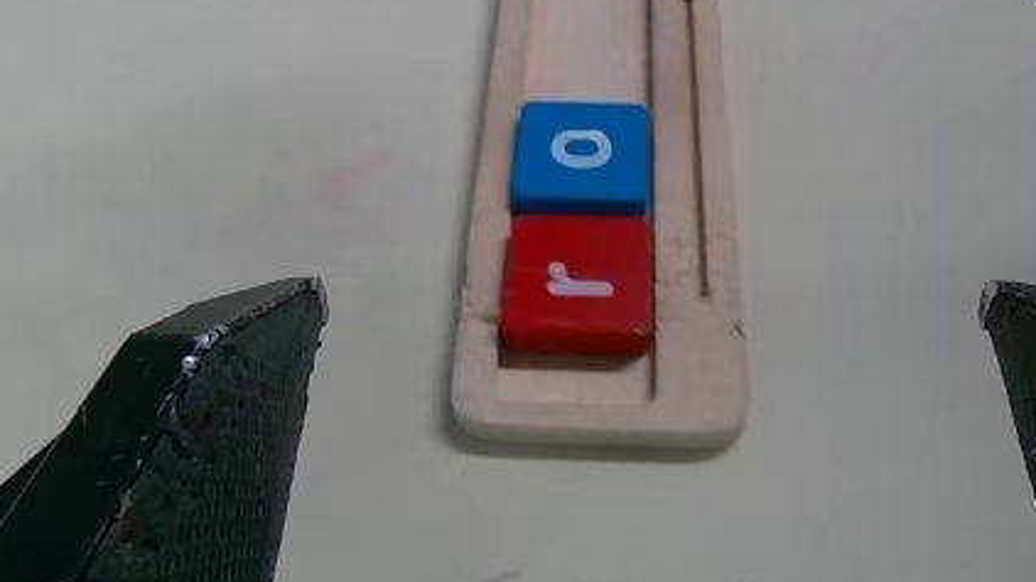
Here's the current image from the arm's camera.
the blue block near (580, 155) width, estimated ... 3 centimetres
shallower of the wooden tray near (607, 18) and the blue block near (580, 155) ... the blue block
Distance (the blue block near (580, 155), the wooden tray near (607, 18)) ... 6 centimetres
